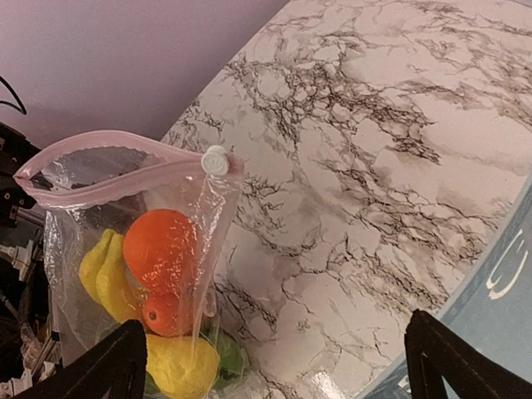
Question: fingers -> the white slider seen at column 214, row 160: lateral, vertical, depth?
1. right 0.03 m, then down 0.03 m, then forward 0.09 m 2. left 0.03 m, then up 0.03 m, then forward 0.09 m 3. right 0.03 m, then up 0.03 m, then forward 0.09 m 4. left 0.03 m, then down 0.03 m, then forward 0.09 m
Answer: 2. left 0.03 m, then up 0.03 m, then forward 0.09 m

